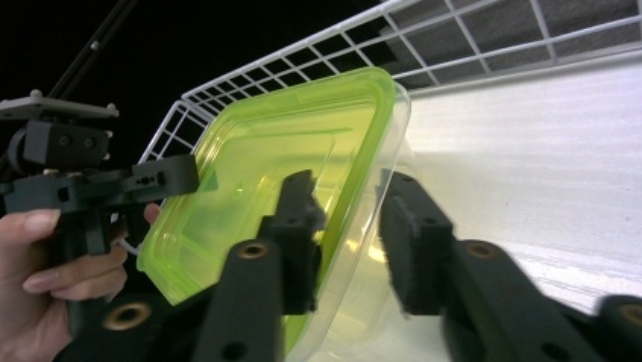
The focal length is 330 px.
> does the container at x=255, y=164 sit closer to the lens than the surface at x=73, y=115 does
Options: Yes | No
Yes
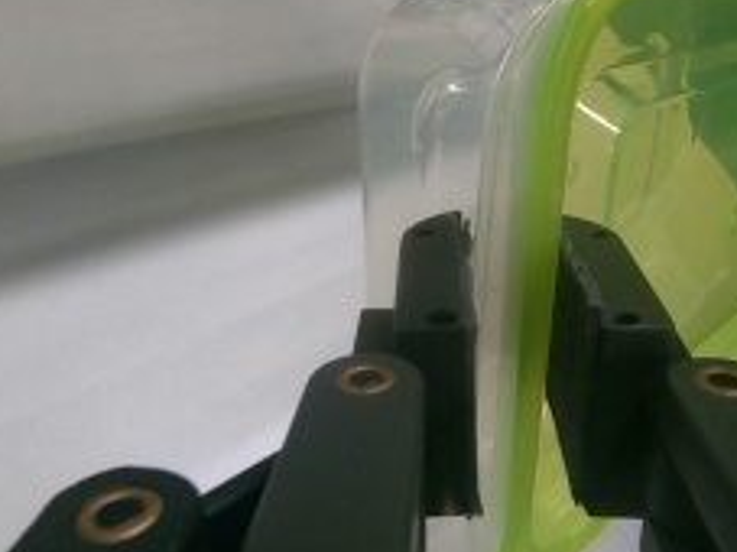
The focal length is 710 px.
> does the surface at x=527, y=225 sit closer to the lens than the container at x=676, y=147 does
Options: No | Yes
Yes
